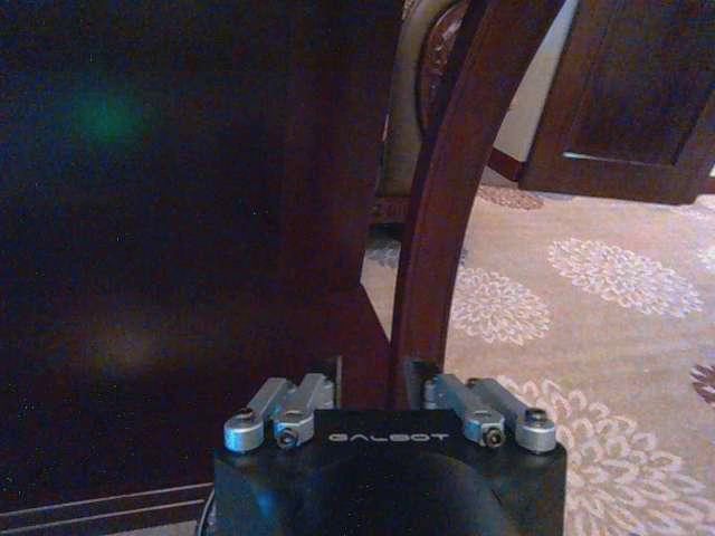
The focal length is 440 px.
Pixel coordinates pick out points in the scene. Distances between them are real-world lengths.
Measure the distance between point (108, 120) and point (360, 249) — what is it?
0.516 metres

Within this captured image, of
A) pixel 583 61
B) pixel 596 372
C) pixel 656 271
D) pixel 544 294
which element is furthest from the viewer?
pixel 583 61

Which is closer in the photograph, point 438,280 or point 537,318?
point 438,280

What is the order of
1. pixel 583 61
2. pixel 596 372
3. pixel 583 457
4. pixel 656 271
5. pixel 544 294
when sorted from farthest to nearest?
pixel 583 61 → pixel 656 271 → pixel 544 294 → pixel 596 372 → pixel 583 457

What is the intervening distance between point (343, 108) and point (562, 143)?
1.393m

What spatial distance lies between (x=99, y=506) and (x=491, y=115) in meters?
0.623

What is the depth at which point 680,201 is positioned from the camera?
6.387 ft

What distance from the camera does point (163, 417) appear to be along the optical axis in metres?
0.613

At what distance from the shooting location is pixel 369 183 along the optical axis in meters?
0.848

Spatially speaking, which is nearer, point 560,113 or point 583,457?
point 583,457

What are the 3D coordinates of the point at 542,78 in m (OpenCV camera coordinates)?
(0.767, -0.781, 1.753)

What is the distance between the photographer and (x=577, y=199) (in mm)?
1844

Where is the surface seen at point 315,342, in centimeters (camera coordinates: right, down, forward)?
(-6.8, 13.1, 80.9)

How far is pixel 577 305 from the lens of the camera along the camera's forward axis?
1.127 metres

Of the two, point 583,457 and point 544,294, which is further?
point 544,294

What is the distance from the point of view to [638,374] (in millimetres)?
929

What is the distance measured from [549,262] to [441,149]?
1.016 meters

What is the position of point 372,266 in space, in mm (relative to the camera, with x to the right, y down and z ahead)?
(53, -14, 1168)

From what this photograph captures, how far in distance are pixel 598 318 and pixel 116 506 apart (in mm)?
1078

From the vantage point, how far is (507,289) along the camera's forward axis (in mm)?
1148

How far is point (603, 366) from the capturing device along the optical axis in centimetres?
93.6

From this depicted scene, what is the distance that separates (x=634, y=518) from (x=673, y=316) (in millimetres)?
701

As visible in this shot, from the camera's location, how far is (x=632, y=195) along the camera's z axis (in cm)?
190.9
